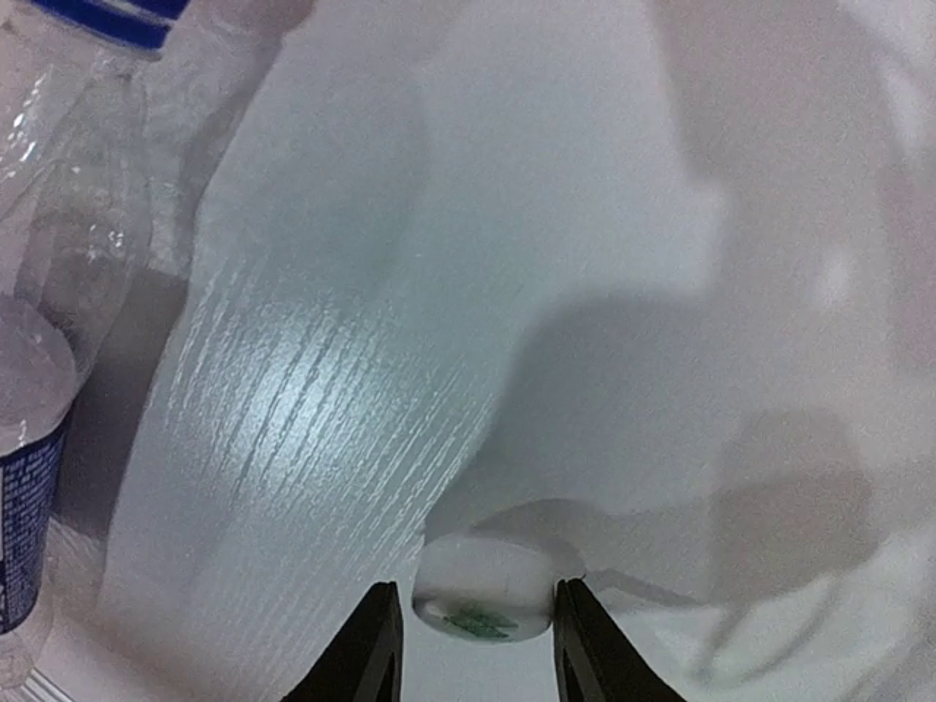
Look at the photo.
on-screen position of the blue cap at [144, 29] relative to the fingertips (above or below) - Above
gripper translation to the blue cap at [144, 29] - Left: 0.051 meters, up: 0.109 meters and forward: 0.007 meters
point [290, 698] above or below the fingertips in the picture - Below
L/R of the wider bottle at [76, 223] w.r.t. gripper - Left
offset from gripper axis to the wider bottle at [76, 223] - Left: 0.098 meters and up: 0.076 meters
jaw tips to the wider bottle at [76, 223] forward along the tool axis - 0.036 meters
